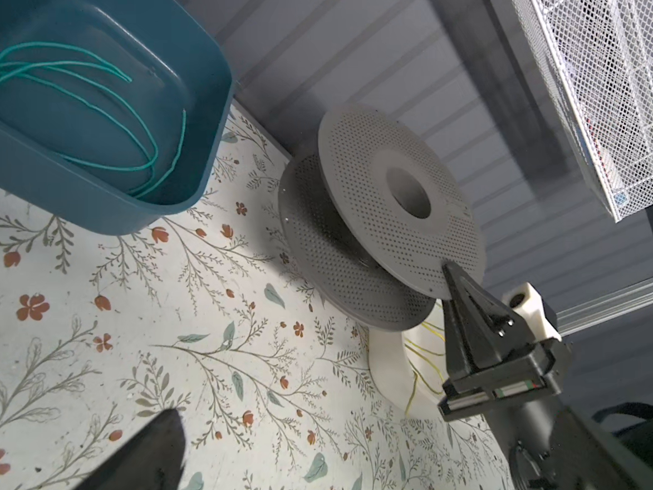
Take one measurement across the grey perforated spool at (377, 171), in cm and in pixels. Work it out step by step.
Real size ≈ 15.5 cm
Opposite edges: (331, 109), (444, 260)
Apparent size = √((444 - 331)² + (260 - 109)²) = 189 px
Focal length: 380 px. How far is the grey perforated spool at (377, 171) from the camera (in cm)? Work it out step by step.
Distance from the camera = focal length · real size / apparent size = 380 · 15.5 / 189 = 31.2 cm
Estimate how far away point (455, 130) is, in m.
0.587
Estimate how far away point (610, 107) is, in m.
0.420
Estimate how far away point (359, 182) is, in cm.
30.7
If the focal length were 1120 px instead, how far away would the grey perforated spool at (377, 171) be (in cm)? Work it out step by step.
Distance from the camera = focal length · real size / apparent size = 1120 · 15.5 / 189 = 91.9 cm
